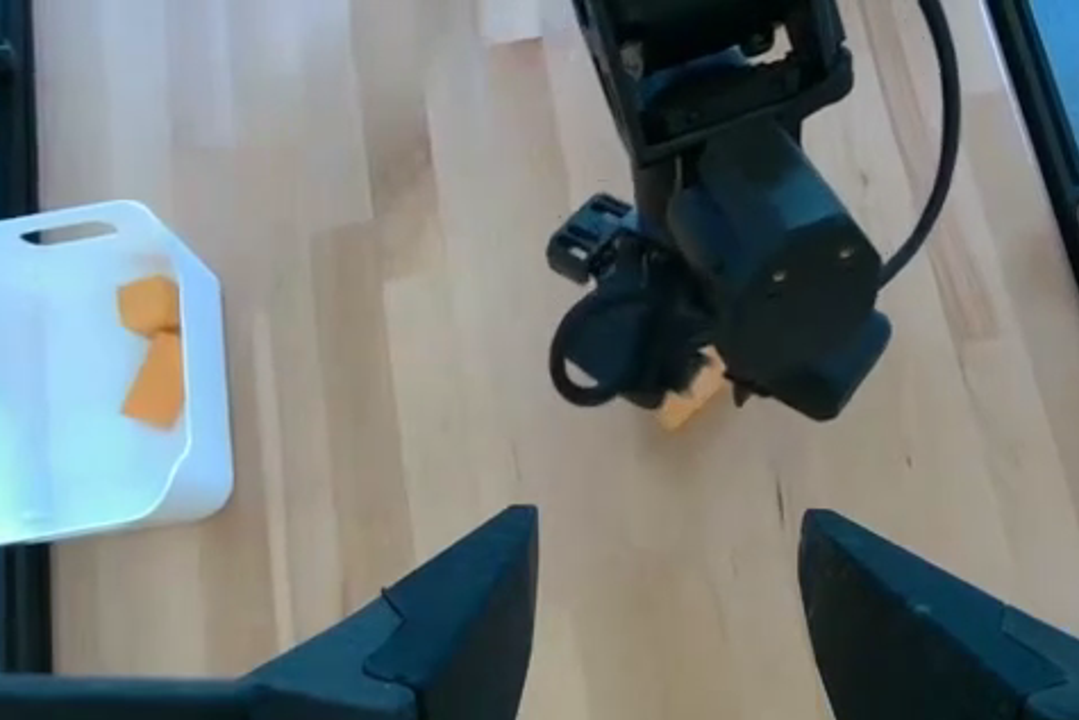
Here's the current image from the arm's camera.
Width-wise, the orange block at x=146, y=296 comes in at 1.5 in.
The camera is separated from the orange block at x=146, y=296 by 19.3 in.
